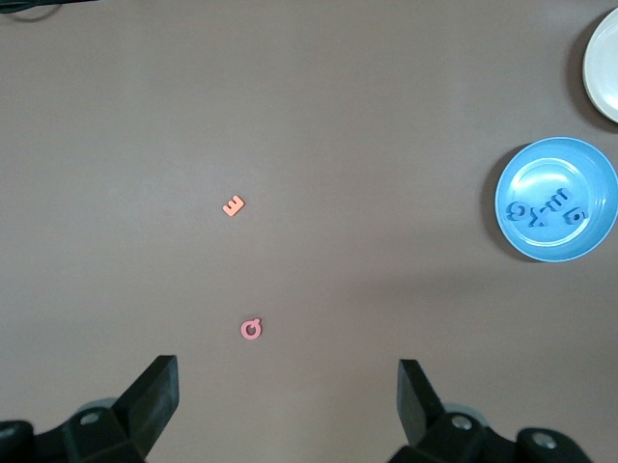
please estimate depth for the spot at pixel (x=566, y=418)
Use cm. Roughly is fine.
64
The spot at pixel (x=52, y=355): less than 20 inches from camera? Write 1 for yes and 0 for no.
0
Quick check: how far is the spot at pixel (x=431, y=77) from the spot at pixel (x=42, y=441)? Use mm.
648
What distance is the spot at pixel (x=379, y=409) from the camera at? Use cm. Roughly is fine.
64
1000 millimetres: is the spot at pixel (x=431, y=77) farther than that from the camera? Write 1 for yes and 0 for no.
0
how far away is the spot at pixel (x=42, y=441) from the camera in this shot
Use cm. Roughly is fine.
10
